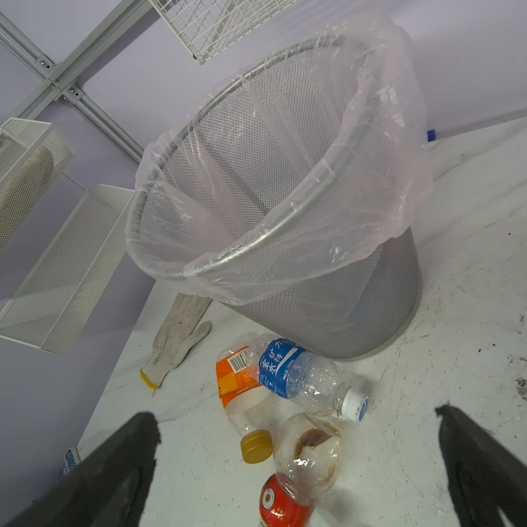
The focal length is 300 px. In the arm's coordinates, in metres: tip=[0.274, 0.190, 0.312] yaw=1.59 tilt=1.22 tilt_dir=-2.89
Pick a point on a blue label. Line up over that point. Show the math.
Blue label: at (279, 357)
Going straight down, the gripper lands at: (450, 484)
Gap right in the picture ≈ -0.154 m
Gap up in the picture ≈ 0.125 m
Picture right, in the arm's axes = (cos(yaw), sin(yaw)) = (cos(1.59), sin(1.59)) = (-0.019, 1.000)
Picture up, in the arm's axes = (-sin(yaw), cos(yaw)) = (-1.000, -0.019)
Move = gap right · picture right + gap up · picture up = -0.154 · (-0.019, 1.000) + 0.125 · (-1.000, -0.019) = (-0.122, -0.156) m
Goal = tip + move = (0.274, 0.190) + (-0.122, -0.156) = (0.152, 0.034) m
Length of the move = √((-0.122)² + (-0.156)²) = 0.198 m
Lined up before the move (within 0.02 m)? 0.198 ≥ 0.02, so no
